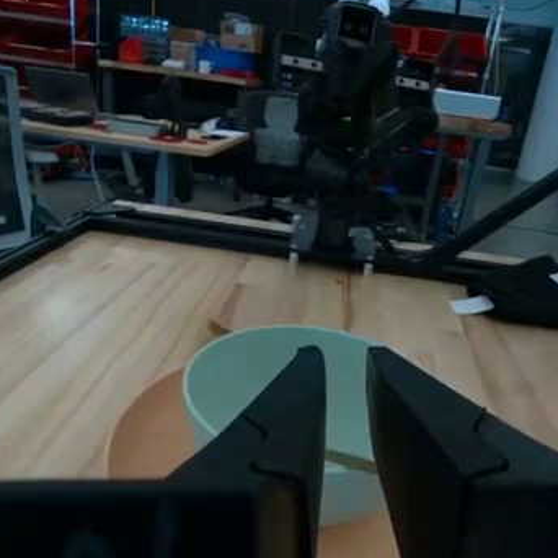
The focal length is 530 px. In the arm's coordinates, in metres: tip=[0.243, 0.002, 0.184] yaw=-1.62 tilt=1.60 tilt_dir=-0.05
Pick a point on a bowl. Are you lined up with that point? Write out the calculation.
Bowl: at (242, 361)
Spot straight below the gripper: below the image
Offset right in the image ≈ -0.033 m
Offset up in the image ≈ 0.231 m
Image right, in the arm's axes = (cos(yaw), sin(yaw)) = (cos(-1.62), sin(-1.62)) = (-0.049, -0.999)
Image up, in the arm's axes = (-sin(yaw), cos(yaw)) = (0.999, -0.049)
Move = offset right · image right + offset up · image up = -0.033 · (-0.049, -0.999) + 0.231 · (0.999, -0.049) = (0.232, 0.022) m
Goal = tip + move = (0.243, 0.002) + (0.232, 0.022) = (0.475, 0.024) m
Length of the move = √(0.232² + 0.022²) = 0.233 m
Lined up (within 0.02 m)? 0.233 ≥ 0.02, so no
